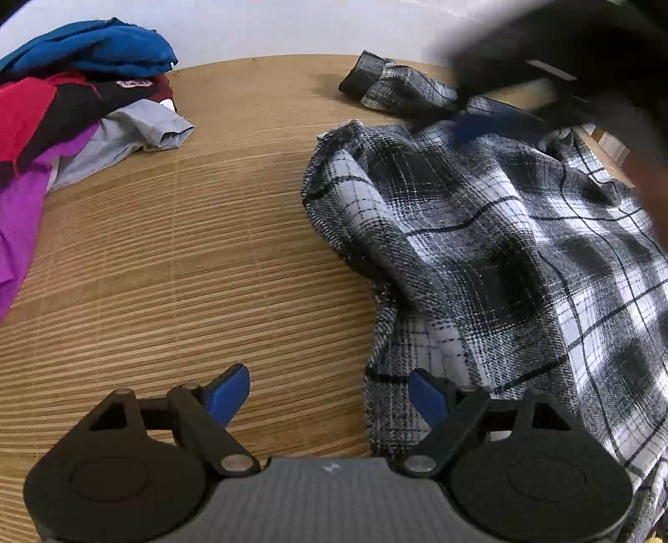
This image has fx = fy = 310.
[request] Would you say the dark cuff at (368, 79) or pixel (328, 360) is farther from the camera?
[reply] The dark cuff at (368, 79) sits farther back.
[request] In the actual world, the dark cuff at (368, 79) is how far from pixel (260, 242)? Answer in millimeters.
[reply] Roughly 305 millimeters in a straight line.
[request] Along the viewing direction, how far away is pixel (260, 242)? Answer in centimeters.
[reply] Looks like 22.3 centimeters.
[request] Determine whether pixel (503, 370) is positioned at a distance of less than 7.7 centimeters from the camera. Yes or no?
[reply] no
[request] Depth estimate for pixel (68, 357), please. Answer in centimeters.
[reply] I'd estimate 15.5 centimeters.
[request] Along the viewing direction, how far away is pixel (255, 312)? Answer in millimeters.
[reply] 194 millimeters.
